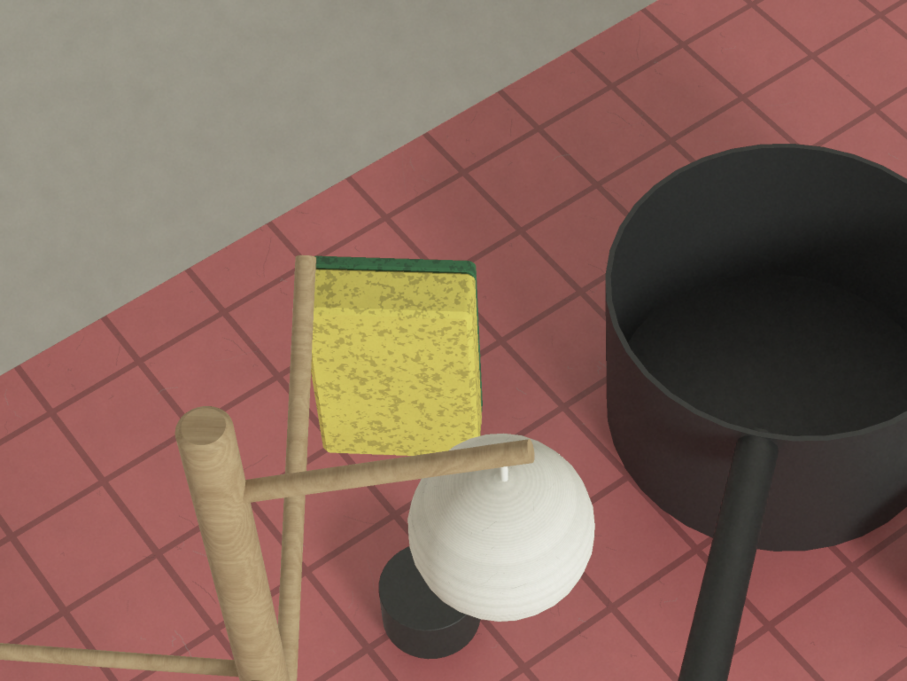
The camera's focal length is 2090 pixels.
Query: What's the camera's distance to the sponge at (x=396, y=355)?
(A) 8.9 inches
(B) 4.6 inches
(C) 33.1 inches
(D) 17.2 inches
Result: C
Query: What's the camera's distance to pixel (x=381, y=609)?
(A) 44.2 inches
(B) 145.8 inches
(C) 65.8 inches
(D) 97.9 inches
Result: A
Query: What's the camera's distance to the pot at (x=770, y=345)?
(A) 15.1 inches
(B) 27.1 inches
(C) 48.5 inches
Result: C
